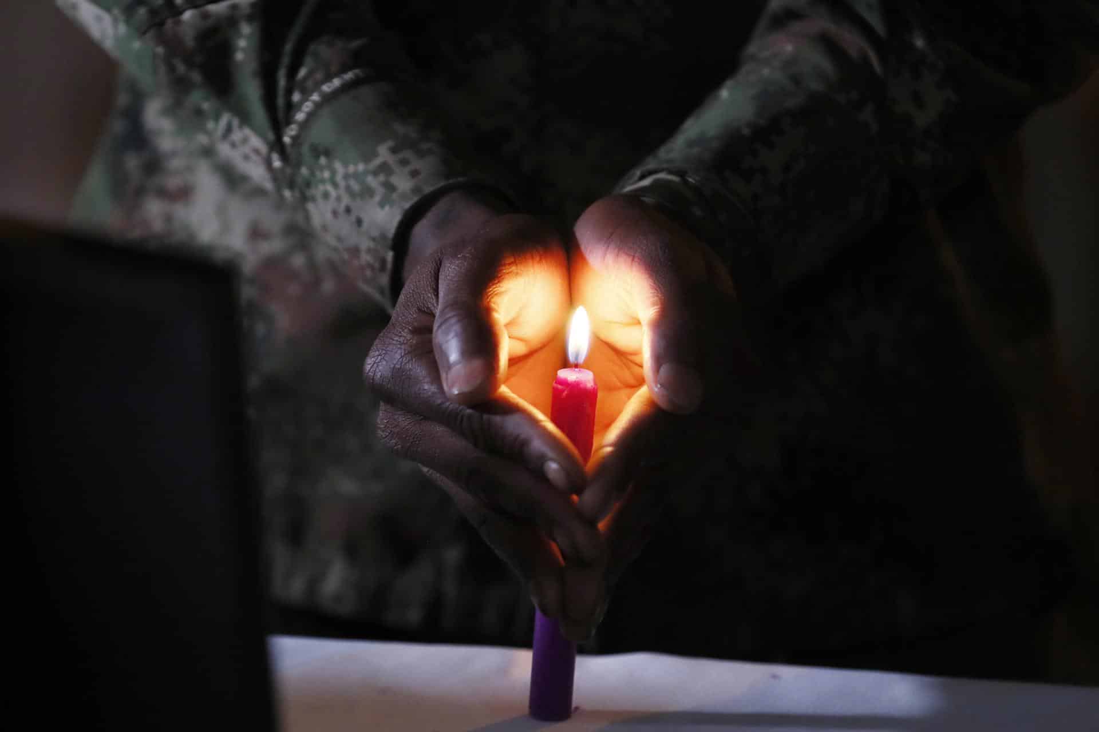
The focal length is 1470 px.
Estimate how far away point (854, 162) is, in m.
0.866
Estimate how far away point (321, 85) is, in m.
0.859
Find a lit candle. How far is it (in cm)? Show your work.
Position in the image: (579, 432)
Edge pixels: (546, 721), (582, 310)
Apparent span = sqrt((582 - 546)^2 + (721 - 310)^2) = 413 px
Actual span ≈ 18.5 cm
Distance = focal length * actual span / apparent span = 1470 * 18.5 / 413 = 65.8 cm
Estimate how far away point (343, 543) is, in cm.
90.9
